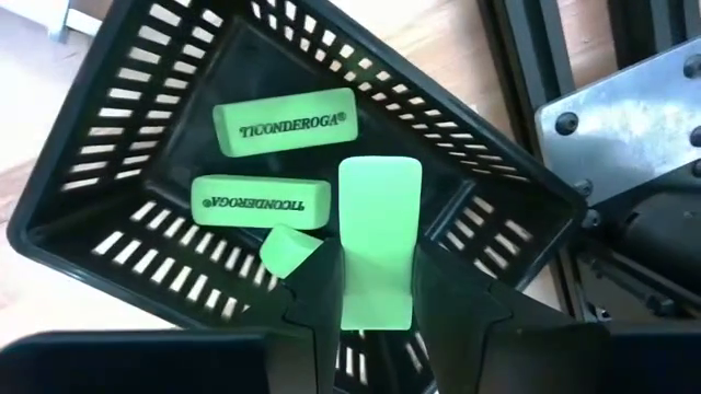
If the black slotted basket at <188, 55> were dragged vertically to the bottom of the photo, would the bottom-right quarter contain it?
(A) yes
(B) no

(B)

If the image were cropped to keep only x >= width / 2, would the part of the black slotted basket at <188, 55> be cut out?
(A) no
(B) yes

(B)

